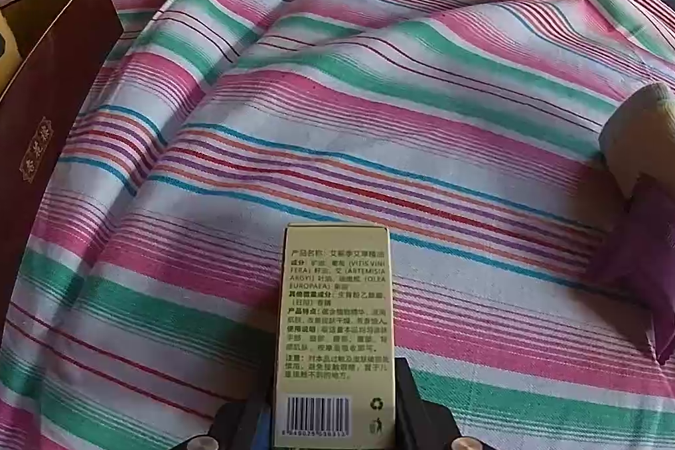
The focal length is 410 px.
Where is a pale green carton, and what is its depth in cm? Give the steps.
Position in the image: (337, 349)
Edge pixels: (276, 355), (394, 355)
Size in the image = 394 - 276 = 118 px
Actual size ≈ 3.1 cm
Distance = focal length × actual size / size in the image = 410 × 3.1 / 118 = 10.8 cm
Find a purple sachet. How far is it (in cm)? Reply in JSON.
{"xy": [658, 263], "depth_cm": 11.9}
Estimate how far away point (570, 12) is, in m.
0.220
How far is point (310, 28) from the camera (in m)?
0.206
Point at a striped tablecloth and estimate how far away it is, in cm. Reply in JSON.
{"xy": [409, 97], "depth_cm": 18.4}
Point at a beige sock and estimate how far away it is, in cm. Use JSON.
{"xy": [668, 150], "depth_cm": 12.6}
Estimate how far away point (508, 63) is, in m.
0.204
